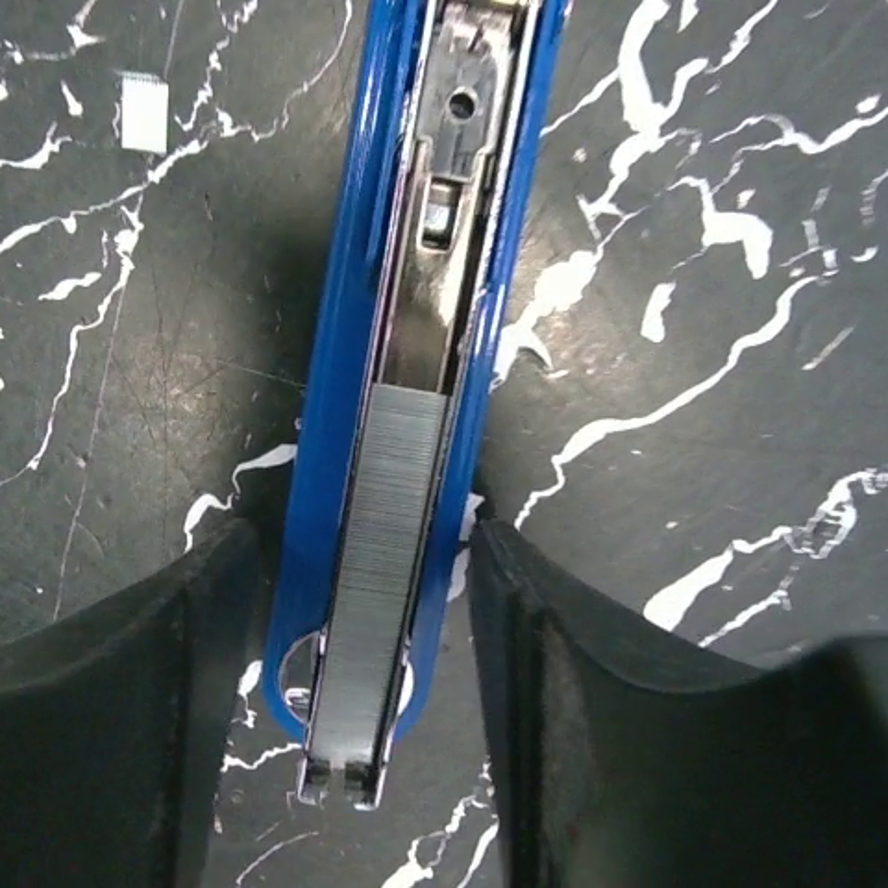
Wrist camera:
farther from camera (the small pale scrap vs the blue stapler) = small pale scrap
